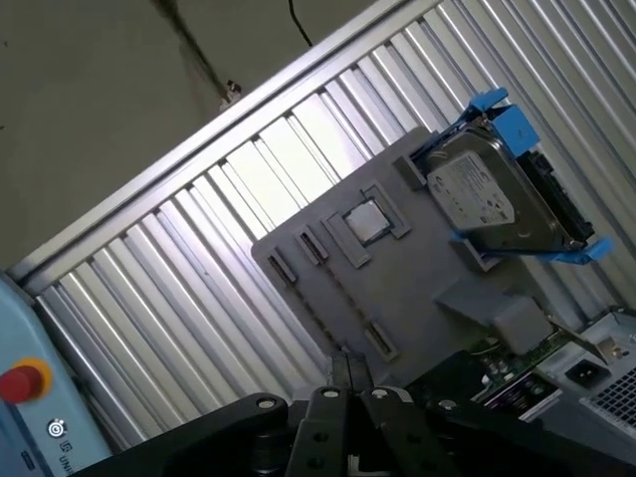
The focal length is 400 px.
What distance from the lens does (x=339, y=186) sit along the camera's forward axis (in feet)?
1.241

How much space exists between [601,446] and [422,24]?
1.264 feet

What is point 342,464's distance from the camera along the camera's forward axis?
76 mm

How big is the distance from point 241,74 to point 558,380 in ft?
3.547

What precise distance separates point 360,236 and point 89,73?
3.786 feet

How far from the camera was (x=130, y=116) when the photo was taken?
1.148 meters

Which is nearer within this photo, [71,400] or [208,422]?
[208,422]

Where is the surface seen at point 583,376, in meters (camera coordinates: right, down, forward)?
(0.237, 0.123, 0.350)

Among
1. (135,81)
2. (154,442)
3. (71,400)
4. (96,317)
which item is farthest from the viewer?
(135,81)

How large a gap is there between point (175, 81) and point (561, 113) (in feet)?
3.462

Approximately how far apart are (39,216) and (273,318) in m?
1.105

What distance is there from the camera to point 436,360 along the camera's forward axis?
37.9 centimetres

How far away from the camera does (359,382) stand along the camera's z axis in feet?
0.422

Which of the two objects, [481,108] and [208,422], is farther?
[481,108]

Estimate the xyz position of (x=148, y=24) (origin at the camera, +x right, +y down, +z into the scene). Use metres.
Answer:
(-0.495, -0.624, 1.153)

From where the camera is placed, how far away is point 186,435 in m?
0.090

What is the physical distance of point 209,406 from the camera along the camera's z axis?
14.99 inches

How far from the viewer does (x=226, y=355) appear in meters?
0.382

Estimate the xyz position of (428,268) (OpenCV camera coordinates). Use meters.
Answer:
(0.106, 0.029, 0.379)

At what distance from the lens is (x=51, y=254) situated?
379mm

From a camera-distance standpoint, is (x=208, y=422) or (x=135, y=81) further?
(x=135, y=81)

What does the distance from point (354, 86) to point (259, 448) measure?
1.152 feet

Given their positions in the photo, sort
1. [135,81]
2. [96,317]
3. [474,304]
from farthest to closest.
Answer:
1. [135,81]
2. [96,317]
3. [474,304]
